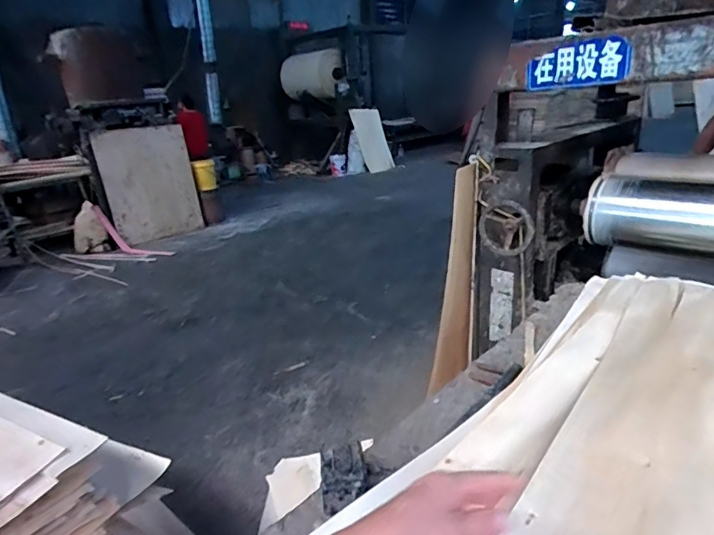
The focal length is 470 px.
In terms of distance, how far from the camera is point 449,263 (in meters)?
1.478

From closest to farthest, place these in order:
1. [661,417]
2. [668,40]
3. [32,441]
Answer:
[661,417] → [32,441] → [668,40]

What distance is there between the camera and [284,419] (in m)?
2.165

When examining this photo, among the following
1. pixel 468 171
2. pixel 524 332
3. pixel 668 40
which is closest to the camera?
pixel 668 40

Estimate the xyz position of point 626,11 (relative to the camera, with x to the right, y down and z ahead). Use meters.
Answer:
(0.686, -0.653, 1.188)

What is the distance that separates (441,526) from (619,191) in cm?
123.0

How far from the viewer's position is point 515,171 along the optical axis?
127.4cm

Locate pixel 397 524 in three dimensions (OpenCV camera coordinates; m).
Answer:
(0.030, 0.189, 0.343)

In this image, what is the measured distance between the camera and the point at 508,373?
999 millimetres

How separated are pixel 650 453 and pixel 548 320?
65.0 centimetres

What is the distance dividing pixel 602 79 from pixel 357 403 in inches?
64.50

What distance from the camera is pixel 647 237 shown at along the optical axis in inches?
52.64

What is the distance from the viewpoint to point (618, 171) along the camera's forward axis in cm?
132.5

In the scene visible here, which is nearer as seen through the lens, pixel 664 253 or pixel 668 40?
pixel 668 40

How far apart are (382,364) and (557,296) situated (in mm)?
1298

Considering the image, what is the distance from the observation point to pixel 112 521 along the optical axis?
2.999 ft

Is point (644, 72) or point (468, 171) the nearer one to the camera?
point (644, 72)

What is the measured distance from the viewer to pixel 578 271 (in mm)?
1647

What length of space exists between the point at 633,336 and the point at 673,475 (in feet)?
1.337

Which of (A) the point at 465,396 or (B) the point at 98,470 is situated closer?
(B) the point at 98,470

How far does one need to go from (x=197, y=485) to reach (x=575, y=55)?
195.2 cm

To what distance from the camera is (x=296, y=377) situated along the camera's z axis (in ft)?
8.007

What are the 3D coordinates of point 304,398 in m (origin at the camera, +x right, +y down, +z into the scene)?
(-0.254, 0.642, 2.278)
